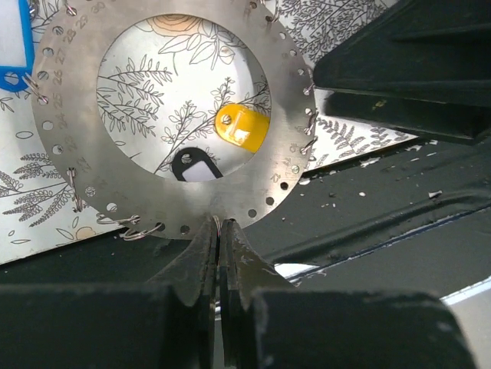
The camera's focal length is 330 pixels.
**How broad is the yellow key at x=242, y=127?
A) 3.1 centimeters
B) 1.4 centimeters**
A

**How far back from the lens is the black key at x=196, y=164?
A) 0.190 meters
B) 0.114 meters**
A

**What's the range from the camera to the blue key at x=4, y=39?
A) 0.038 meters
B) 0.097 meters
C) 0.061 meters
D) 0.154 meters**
D

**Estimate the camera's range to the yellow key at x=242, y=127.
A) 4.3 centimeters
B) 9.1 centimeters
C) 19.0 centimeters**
C

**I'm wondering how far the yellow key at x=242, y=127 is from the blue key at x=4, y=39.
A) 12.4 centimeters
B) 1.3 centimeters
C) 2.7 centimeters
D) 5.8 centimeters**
A

